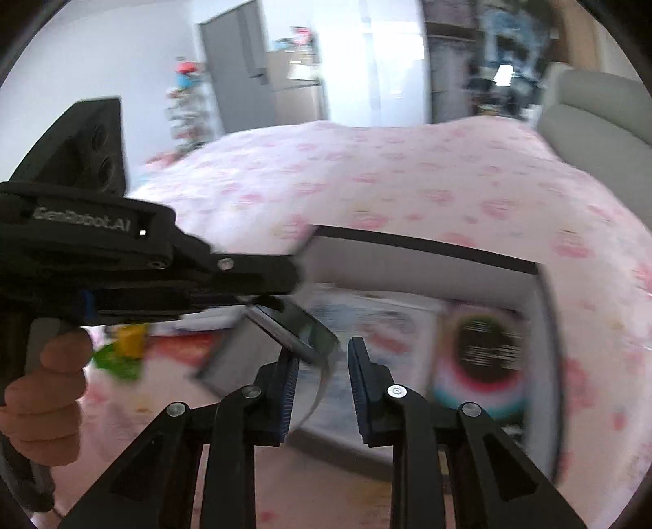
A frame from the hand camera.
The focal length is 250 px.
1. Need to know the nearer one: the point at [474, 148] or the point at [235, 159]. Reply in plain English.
The closer one is the point at [474, 148].
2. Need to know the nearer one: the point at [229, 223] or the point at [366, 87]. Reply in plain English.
The closer one is the point at [229, 223].
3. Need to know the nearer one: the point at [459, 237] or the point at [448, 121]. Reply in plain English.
The closer one is the point at [459, 237].
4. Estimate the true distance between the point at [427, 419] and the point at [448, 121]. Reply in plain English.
About 1.911 m, straight-line.
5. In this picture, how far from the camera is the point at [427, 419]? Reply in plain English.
0.064 m, roughly.
